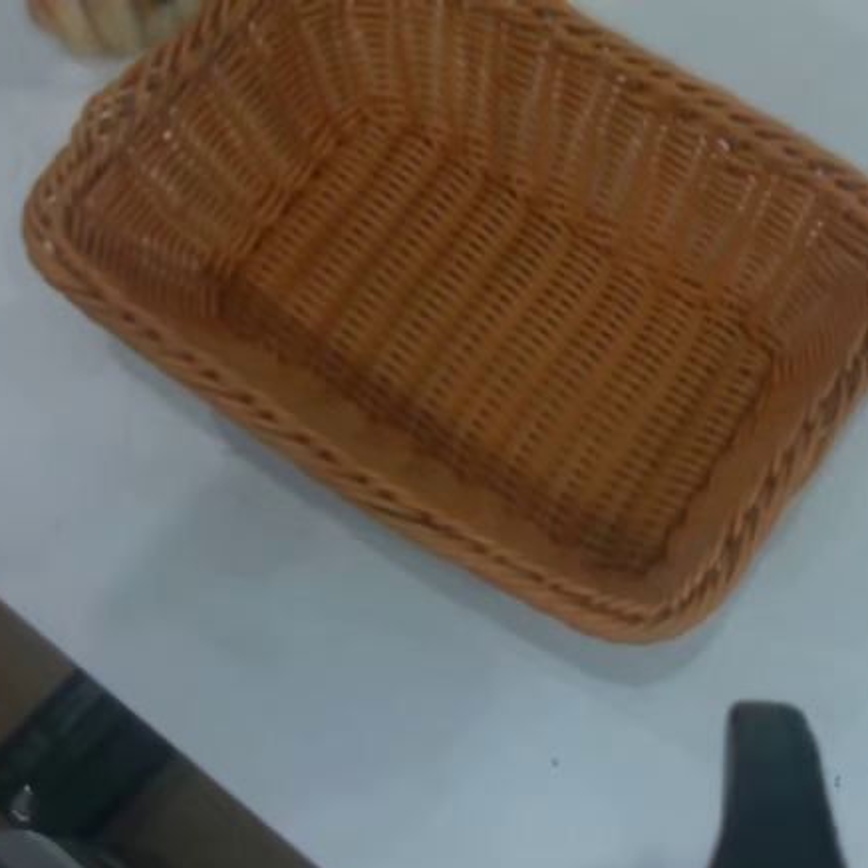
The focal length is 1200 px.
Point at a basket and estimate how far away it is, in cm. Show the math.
Pixel: (481, 537)
Edge pixels: (162, 47), (810, 471)
Span in pixels = √((810 − 162)² + (471 − 47)²) = 774 px
True span ≈ 29.1 cm
Distance from the camera = focal length × true span / span in pixels = 1200 × 29.1 / 774 = 45.1 cm
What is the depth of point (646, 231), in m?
0.514
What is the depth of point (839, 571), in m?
0.498
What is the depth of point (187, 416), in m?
0.517
